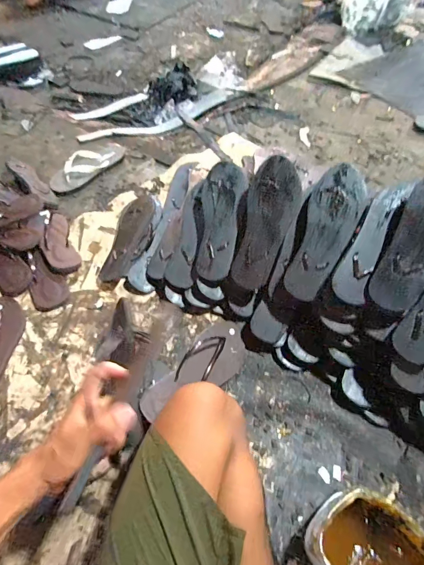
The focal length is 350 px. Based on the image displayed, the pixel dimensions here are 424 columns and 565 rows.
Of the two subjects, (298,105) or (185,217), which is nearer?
(185,217)

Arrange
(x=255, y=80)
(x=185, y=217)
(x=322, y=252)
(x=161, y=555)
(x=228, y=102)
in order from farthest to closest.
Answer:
(x=255, y=80)
(x=228, y=102)
(x=185, y=217)
(x=322, y=252)
(x=161, y=555)

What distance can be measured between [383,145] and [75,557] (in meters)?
1.322

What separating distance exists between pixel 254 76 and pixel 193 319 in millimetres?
1185

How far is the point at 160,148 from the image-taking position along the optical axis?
1.142 m

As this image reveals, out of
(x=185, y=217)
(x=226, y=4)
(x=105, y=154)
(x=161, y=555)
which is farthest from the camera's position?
(x=226, y=4)

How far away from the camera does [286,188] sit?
656mm

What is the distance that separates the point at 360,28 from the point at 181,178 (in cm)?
128.1

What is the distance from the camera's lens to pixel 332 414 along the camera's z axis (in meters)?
0.638

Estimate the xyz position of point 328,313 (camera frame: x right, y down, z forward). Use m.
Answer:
(0.203, 0.053, 0.616)

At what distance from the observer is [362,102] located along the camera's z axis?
1326 mm

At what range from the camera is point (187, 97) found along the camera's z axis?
4.440 ft

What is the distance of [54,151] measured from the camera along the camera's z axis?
1.116m

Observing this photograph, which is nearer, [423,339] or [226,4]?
[423,339]

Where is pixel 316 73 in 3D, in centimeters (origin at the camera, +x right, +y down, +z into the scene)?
(42.9, -85.8, 144.6)

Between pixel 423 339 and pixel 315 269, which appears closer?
pixel 423 339

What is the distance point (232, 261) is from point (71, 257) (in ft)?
1.306

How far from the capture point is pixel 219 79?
54.75 inches

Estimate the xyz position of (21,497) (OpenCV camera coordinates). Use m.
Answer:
(-0.186, 0.210, 0.345)

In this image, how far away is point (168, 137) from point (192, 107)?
0.688 ft

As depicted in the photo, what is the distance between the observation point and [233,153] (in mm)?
1124

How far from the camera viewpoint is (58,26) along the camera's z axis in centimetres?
180.0

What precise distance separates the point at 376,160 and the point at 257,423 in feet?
2.974
